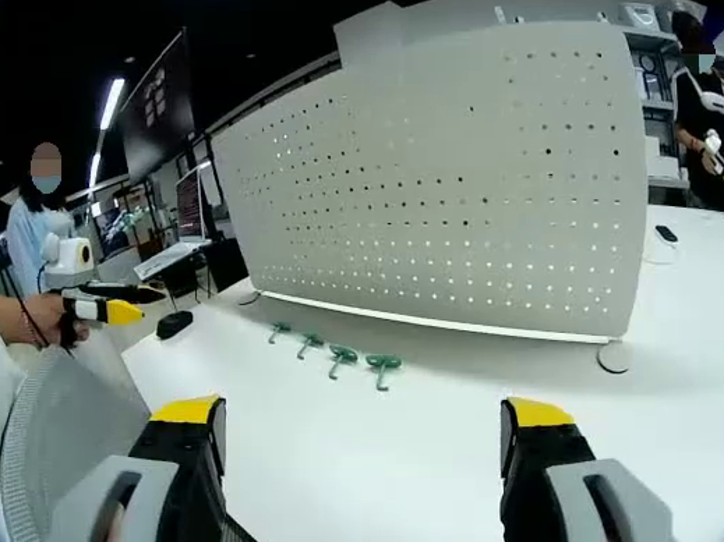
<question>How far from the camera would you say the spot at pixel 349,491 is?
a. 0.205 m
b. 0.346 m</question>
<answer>a. 0.205 m</answer>
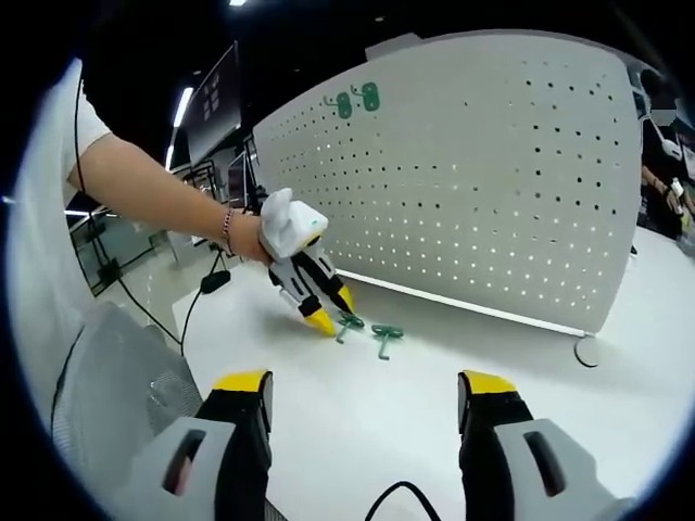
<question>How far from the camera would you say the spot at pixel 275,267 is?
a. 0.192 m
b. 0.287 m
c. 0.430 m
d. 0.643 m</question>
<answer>b. 0.287 m</answer>
